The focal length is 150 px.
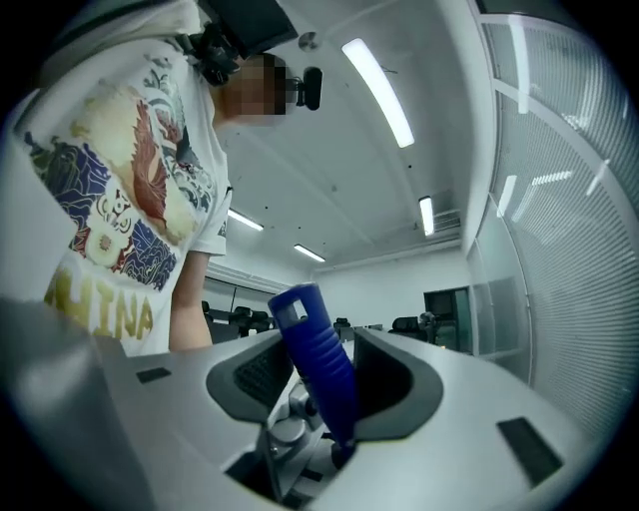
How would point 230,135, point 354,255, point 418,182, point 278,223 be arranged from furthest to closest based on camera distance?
point 354,255, point 278,223, point 418,182, point 230,135

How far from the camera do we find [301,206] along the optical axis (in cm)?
331.7

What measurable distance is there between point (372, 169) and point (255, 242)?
3.922 m

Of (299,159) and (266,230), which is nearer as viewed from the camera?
(299,159)

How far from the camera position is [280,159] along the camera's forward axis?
2.337 meters

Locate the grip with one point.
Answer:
(317, 359)

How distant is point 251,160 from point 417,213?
385.6 cm

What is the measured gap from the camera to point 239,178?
262.5cm

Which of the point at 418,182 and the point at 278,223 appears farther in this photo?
the point at 278,223

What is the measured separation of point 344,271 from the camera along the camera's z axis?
523.0 cm

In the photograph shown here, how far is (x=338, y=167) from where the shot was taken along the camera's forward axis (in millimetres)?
2505

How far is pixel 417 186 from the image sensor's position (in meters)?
2.680

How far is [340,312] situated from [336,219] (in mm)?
3025

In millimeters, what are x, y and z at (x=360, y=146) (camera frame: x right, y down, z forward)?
(636, -1822, 2143)

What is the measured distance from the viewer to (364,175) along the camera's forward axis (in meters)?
2.618

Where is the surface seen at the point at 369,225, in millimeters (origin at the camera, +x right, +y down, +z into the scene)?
(1233, -791, 3785)

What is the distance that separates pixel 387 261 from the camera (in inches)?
174.20

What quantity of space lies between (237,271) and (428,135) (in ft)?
17.702
